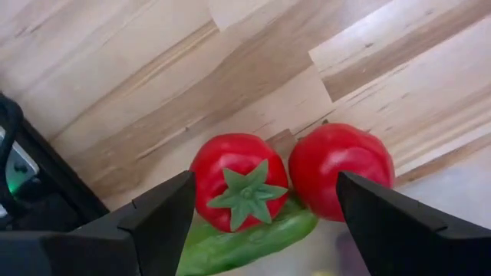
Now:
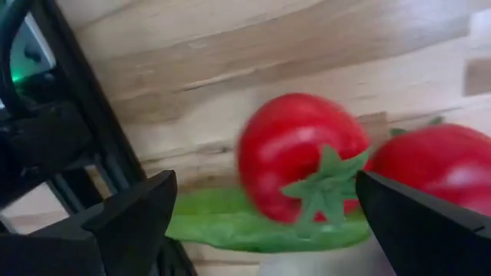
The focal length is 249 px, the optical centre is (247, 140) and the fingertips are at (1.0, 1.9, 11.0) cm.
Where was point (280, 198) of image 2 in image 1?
[218, 211]
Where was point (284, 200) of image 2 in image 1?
[224, 212]
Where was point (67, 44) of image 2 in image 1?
[45, 152]
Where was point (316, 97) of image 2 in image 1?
[231, 135]
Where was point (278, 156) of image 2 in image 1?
[208, 183]
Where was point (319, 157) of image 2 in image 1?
[225, 178]
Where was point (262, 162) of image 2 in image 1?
[201, 190]
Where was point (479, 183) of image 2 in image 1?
[347, 161]
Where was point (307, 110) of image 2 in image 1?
[223, 146]
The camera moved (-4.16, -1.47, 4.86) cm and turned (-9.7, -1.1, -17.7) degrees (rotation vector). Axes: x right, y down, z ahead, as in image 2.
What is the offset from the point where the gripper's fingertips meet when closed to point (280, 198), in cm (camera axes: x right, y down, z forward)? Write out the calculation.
Match in image 1: (218, 211)
Lens distortion: small
With the camera's turn undone = (218, 211) rotated by (9.7, 1.1, 17.7) degrees = (210, 157)
Shift in x = 210 - 280 = -70 px
Pixels from centre = 210 - 247 = -37 px
Depth = (focal length × move right - pixels from centre × move ahead) / shift = (249 × (-4.16) - (-37) × 4.86) / (-70) = (-1035.84 - (-179.82)) / (-70) = -856.02 / (-70) = 12.2 cm
Right of the camera = (x - centre x) × depth / focal length = (280 - 247) × 12.2 / 249 = 1.6 cm
Down from the camera = (y - centre y) × depth / focal length = (198 - 140) × 12.2 / 249 = 2.8 cm
Offset = (right, down, depth) - fingertips = (1.6, 2.8, 12.2) - (1.0, 1.9, 11.0) = (0.6, 0.9, 1.2) cm
Between the fingers? maybe
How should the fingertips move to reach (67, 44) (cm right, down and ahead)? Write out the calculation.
Match in image 1: (45, 152)
Lens distortion: small
With the camera's turn undone = (45, 152) rotated by (9.7, 1.1, 17.7) degrees = (60, 48)
Shift in x = 60 - 67 = -7 px, too small to triangulate
Estimated depth ≈ 15.4 cm
Right of the camera = (x - centre x) × depth / focal length = (67 - 247) × 15.4 / 249 = -11.1 cm
Down from the camera = (y - centre y) × depth / focal length = (44 - 140) × 15.4 / 249 = -5.9 cm
Offset = (right, down, depth) - fingertips = (-11.1, -5.9, 15.4) - (1.0, 1.9, 11.0) = (-12.1, -7.8, 4.4) cm
Between the fingers? no
